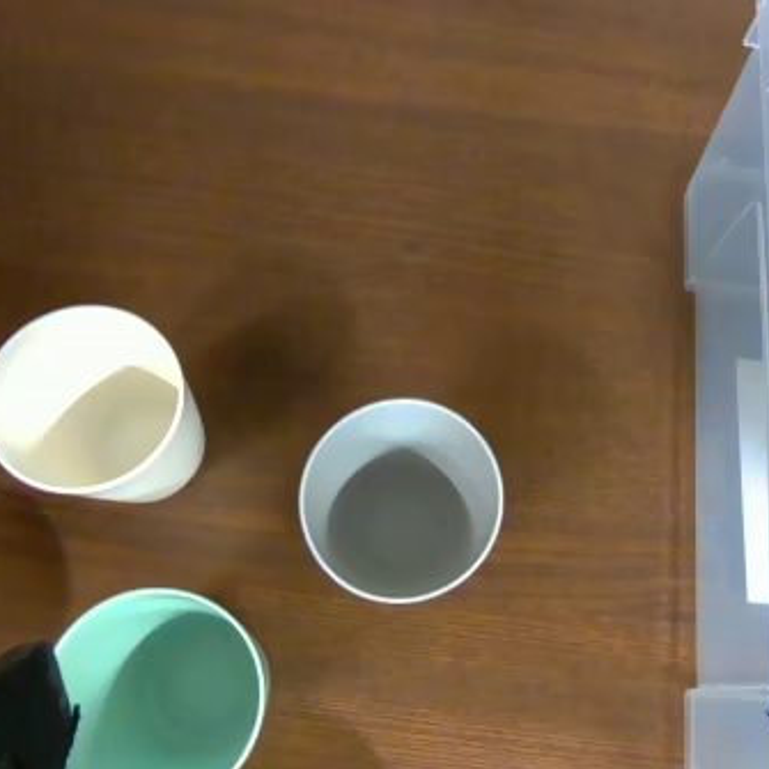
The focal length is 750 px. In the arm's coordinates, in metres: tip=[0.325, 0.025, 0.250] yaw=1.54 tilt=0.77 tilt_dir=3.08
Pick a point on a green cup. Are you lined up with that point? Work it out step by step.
Green cup: at (166, 678)
Going straight down, the gripper lands at: (409, 660)
Offset right in the picture ≈ -0.109 m
Offset up in the picture ≈ -0.009 m
Picture right, in the arm's axes = (cos(yaw), sin(yaw)) = (cos(1.54), sin(1.54)) = (0.031, 1.000)
Picture up, in the arm's axes = (-sin(yaw), cos(yaw)) = (-1.000, 0.031)
Move = offset right × picture right + offset up × picture up = -0.109 × (0.031, 1.000) + (-0.009) × (-1.000, 0.031) = (0.006, -0.109) m
Goal = tip + move = (0.325, 0.025) + (0.006, -0.109) = (0.331, -0.084) m
Distance to move = √(0.006² + (-0.109)²) = 0.109 m
Lined up (within 0.02 m)? 0.109 ≥ 0.02, so no
